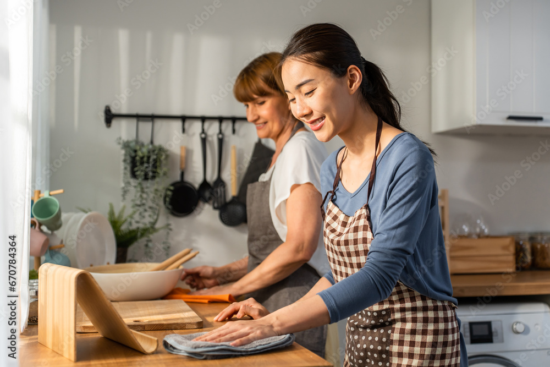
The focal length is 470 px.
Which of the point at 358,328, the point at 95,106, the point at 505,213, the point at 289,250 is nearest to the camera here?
the point at 358,328

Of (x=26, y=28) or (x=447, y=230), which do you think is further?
(x=447, y=230)

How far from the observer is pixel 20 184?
893 mm

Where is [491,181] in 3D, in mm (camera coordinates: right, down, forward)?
(1168, -12, 2523)

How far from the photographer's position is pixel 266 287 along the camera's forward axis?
1395mm

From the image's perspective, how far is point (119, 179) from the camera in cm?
214

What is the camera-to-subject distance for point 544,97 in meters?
2.24

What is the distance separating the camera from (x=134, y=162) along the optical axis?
82.8 inches

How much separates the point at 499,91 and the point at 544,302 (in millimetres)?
983

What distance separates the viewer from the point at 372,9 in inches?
94.8

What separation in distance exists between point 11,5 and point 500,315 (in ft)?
6.63

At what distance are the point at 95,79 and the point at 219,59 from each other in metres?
0.58

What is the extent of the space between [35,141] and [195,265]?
93 centimetres

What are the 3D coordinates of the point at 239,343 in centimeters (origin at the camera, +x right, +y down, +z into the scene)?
(-6, 25, 74)

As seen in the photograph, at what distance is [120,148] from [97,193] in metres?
0.23

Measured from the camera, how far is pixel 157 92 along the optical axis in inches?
86.4

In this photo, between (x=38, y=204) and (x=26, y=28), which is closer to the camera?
(x=26, y=28)

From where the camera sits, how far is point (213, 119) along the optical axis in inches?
87.7

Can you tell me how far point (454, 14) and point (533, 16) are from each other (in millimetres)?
362

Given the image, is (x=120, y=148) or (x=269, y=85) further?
(x=120, y=148)

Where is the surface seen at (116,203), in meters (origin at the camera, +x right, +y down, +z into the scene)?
(-0.72, 0.09, 2.13)

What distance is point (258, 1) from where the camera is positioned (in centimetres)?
230

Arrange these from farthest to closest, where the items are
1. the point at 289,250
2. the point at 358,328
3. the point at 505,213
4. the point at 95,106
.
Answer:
1. the point at 505,213
2. the point at 95,106
3. the point at 289,250
4. the point at 358,328
